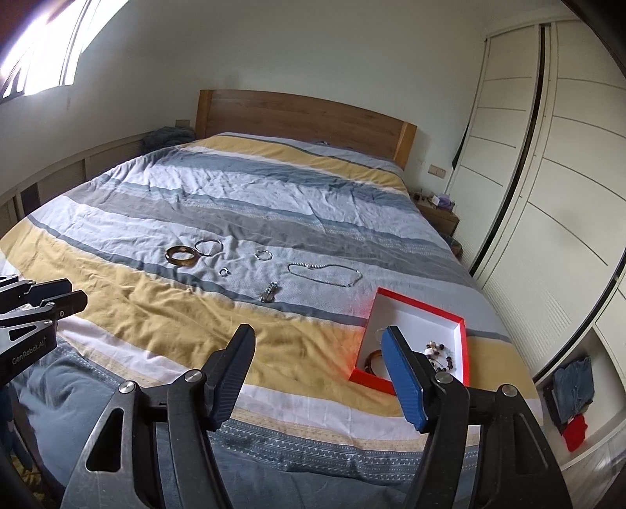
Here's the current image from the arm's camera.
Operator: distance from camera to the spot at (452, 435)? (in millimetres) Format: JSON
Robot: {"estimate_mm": 49}
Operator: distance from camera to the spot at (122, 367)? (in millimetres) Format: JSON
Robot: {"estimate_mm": 233}
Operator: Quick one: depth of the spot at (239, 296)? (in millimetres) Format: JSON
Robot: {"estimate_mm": 434}
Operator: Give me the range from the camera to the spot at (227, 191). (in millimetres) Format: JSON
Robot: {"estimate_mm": 850}
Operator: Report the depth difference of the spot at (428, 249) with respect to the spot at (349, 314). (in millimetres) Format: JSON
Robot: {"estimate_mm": 336}
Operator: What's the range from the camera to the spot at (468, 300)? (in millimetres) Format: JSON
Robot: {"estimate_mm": 571}
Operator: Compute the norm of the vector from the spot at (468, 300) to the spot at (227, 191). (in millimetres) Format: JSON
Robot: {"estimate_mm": 900}
